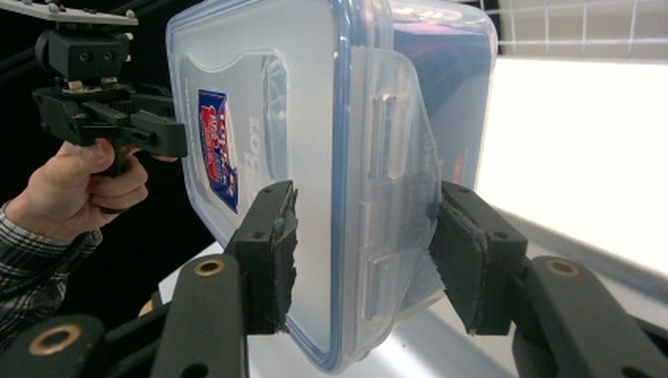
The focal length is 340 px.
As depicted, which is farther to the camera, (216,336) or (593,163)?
(593,163)

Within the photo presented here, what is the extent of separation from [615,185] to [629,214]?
0.051 metres

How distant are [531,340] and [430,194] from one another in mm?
45

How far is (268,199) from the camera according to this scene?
3.61 inches

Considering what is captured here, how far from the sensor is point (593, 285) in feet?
0.205

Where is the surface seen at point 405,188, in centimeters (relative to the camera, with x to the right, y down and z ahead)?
(2.0, 0.0, 9.3)

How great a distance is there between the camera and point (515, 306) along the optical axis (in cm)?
7.1

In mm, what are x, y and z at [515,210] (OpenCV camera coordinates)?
(214, 26, 400)

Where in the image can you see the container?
[315, 118]

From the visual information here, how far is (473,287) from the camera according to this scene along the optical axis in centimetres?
7.7

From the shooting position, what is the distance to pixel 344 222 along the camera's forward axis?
87 mm

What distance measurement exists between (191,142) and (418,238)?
185mm

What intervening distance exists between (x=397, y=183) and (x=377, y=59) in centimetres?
3.2

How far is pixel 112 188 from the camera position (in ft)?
0.908

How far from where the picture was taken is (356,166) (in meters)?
0.083

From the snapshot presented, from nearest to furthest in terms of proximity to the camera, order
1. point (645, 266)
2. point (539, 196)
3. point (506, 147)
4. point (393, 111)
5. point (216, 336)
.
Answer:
point (216, 336) → point (393, 111) → point (645, 266) → point (539, 196) → point (506, 147)

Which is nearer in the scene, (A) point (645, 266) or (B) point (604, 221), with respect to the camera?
(A) point (645, 266)

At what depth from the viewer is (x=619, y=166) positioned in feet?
1.327
